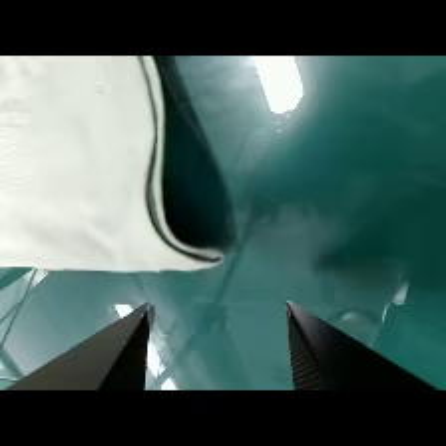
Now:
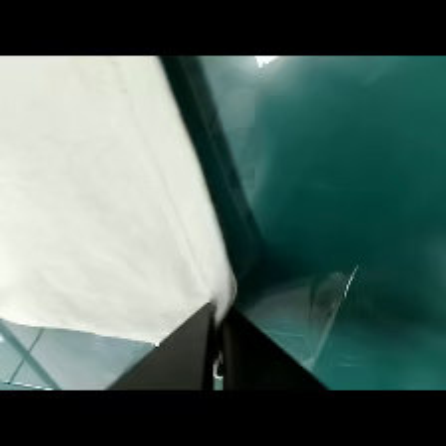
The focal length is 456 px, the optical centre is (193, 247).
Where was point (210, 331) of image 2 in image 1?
on the gripper
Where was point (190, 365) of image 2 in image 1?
on the gripper
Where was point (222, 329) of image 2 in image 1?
on the gripper
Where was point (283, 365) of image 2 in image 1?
on the gripper
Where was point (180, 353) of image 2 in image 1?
on the gripper
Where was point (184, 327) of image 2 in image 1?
on the gripper
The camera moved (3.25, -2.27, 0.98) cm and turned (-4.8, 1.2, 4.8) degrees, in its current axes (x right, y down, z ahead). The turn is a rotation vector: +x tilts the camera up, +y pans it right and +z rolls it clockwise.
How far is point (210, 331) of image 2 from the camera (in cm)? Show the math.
Match in image 1: it moves with the camera, so can't triangulate
Depth ≈ 14.3 cm
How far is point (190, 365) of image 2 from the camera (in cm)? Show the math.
Match in image 1: it moves with the camera, so can't triangulate
Depth ≈ 11.6 cm
